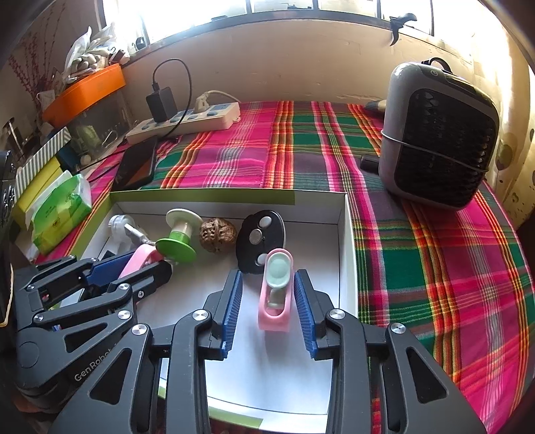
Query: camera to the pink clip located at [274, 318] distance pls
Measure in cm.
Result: 10.3 cm
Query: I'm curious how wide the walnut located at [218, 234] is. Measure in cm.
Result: 2.7 cm
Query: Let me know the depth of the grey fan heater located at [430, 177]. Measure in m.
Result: 0.134 m
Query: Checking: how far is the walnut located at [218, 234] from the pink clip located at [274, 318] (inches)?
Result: 2.7 in
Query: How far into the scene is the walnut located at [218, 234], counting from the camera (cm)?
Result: 14.1 cm
